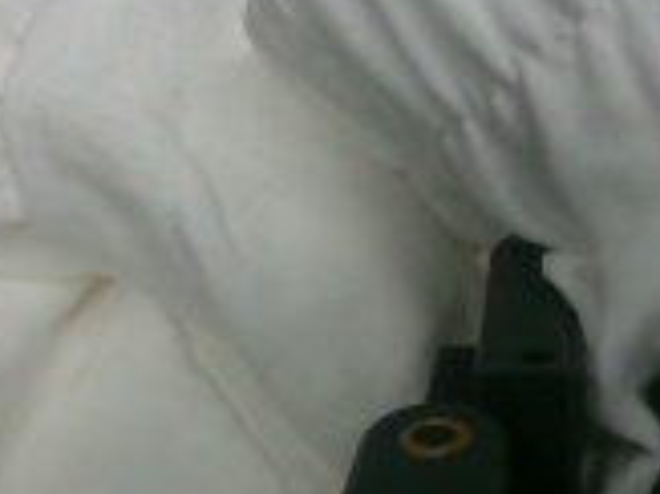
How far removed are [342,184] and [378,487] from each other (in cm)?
6.6

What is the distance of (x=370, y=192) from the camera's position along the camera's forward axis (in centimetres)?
12.4

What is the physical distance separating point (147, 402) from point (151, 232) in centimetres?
2.3

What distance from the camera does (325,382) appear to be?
0.112 meters

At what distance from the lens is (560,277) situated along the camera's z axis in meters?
0.091

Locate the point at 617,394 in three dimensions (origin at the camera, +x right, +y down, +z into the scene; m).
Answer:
(0.028, 0.015, 0.083)

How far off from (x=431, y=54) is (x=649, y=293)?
0.114 feet

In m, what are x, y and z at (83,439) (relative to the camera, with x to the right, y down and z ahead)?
(-0.032, 0.026, 0.128)

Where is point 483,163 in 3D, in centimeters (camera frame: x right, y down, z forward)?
(1.7, -0.9, 9.7)

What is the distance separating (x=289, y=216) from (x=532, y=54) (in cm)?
4.7

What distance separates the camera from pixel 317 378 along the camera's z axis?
0.112 metres

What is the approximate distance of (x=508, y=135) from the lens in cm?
9.4

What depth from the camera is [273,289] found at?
0.391 feet

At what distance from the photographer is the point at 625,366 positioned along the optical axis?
0.084m

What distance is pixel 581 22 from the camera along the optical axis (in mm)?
87

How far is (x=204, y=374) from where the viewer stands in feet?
0.420
